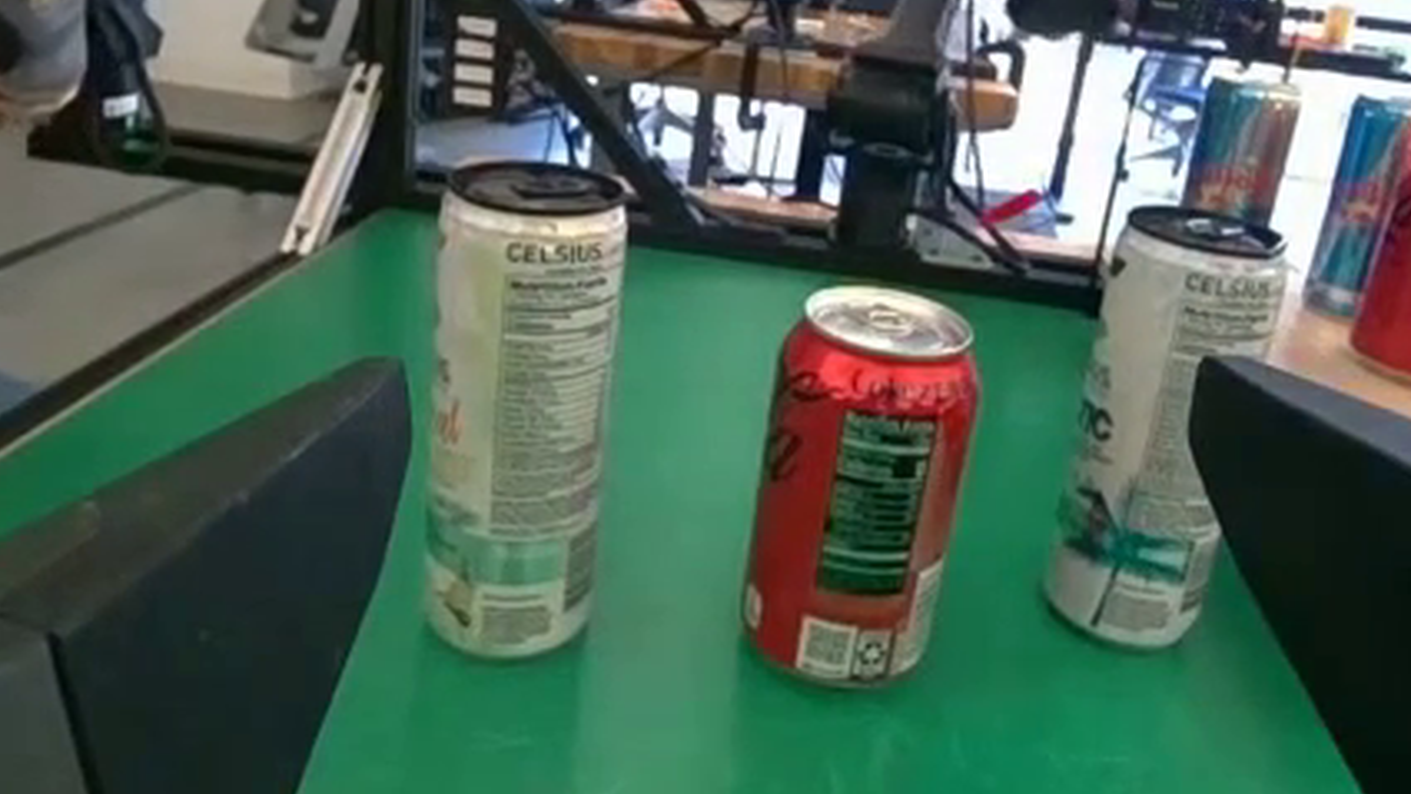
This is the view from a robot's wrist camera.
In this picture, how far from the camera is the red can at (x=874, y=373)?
0.333 m

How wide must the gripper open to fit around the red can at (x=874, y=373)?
0.063 m

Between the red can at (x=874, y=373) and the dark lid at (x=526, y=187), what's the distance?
0.121 m

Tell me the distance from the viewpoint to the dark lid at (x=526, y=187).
0.331 m

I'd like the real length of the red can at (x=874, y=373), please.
0.134 m

